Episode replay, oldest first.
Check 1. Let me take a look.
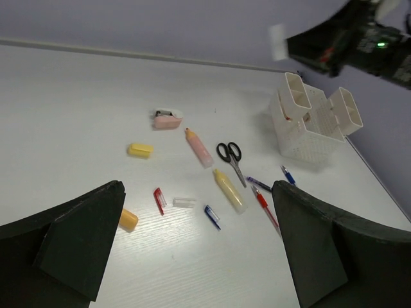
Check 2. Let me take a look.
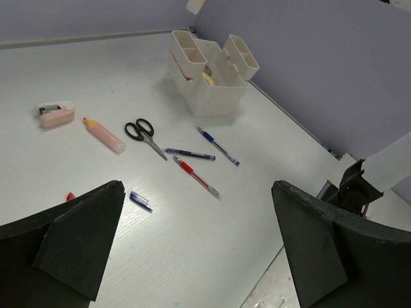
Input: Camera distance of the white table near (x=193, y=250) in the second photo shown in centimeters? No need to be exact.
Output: 42
